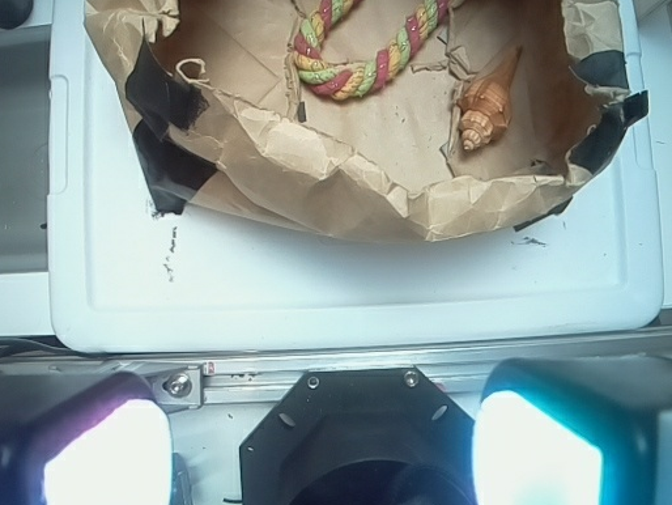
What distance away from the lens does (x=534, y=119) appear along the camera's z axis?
11.38 inches

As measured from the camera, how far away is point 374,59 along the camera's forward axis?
0.292 m

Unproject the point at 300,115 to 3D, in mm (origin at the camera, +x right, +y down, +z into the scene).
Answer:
(-24, -92, 287)

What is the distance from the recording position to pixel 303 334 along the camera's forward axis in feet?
0.927

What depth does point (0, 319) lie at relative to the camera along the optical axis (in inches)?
10.70

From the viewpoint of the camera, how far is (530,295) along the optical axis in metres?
0.293

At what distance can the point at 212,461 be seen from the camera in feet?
0.901

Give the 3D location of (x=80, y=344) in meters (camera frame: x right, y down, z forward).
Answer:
(-0.170, 0.062, 0.273)

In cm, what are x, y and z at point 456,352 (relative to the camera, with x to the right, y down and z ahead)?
(8.0, 6.6, 28.9)

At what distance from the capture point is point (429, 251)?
0.290 meters

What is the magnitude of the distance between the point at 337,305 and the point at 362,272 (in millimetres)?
27

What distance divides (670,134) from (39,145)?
44.8cm

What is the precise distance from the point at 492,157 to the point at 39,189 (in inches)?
12.13

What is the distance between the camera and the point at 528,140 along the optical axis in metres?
0.289

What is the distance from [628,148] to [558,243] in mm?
87

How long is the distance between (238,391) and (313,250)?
10.4 cm

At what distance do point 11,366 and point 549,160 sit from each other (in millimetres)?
388

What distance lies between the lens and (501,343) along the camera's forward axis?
291 mm
